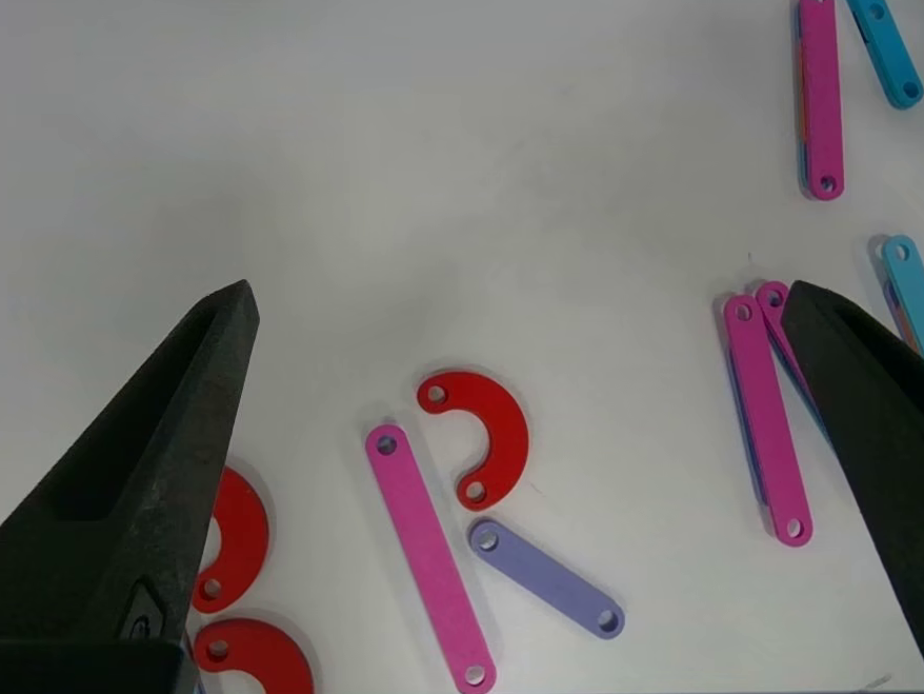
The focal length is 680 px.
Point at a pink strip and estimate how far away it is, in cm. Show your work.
Position in the image: (752, 360)
Opposite edges: (735, 296), (796, 546)
Size in pixels = √((796 − 735)² + (546 − 296)²) = 257 px
Actual size ≈ 13.0 cm
Depth = focal length × actual size ÷ size in pixels = 680 × 13.0 ÷ 257 = 34.4 cm
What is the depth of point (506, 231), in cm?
35.2
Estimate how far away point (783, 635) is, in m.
0.344
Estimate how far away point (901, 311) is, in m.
0.372
